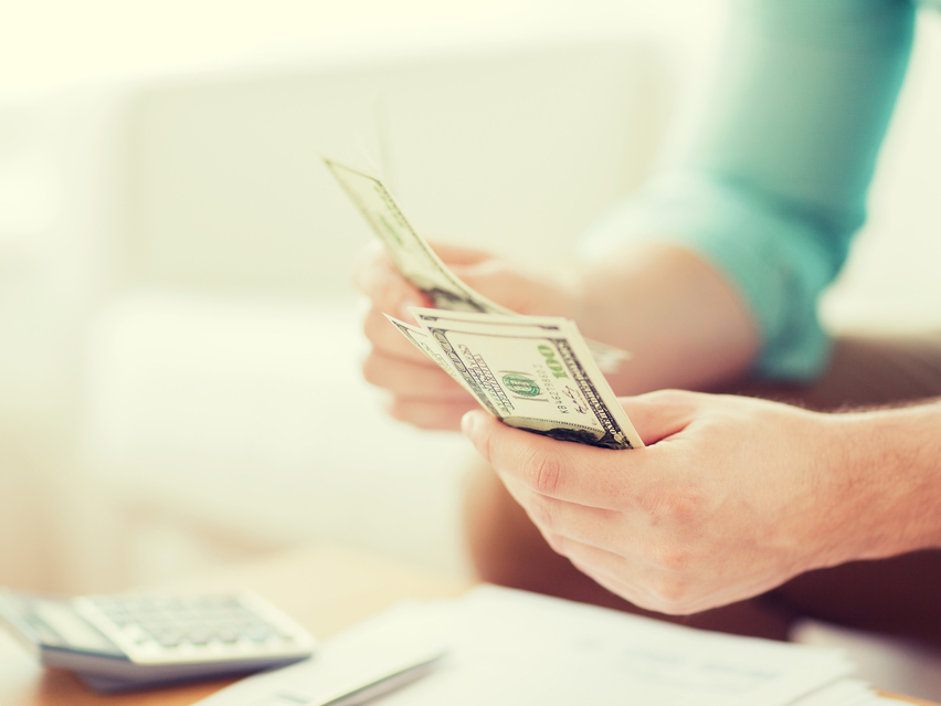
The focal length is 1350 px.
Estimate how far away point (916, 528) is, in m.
0.53
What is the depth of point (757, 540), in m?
0.49
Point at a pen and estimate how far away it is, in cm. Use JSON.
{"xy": [369, 688], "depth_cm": 53.4}
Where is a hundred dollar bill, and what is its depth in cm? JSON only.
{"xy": [426, 259], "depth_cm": 54.2}
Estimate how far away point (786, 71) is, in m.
0.80
